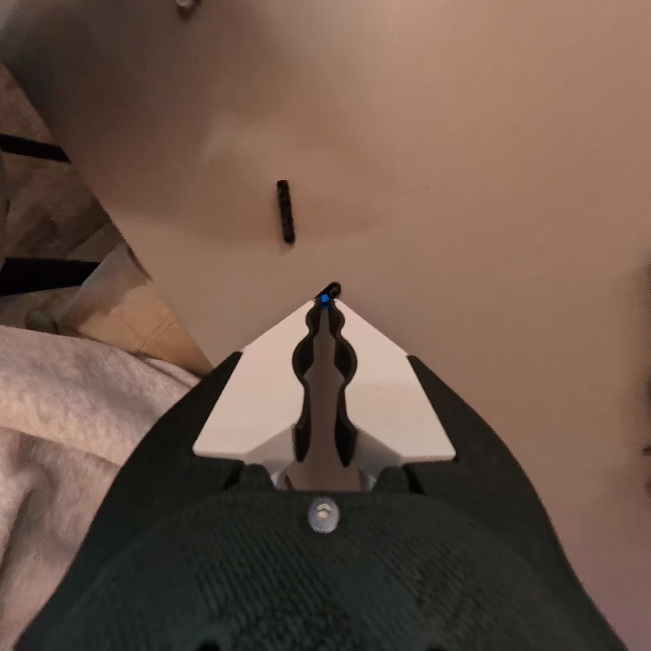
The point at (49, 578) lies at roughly 159 millimeters from the camera.
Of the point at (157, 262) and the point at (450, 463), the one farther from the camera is the point at (157, 262).
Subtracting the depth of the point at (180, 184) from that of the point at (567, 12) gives -52 millimeters.
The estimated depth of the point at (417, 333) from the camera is 161 millimeters.
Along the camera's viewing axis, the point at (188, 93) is 139 millimeters out.
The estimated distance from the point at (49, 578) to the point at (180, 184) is 241 millimeters.
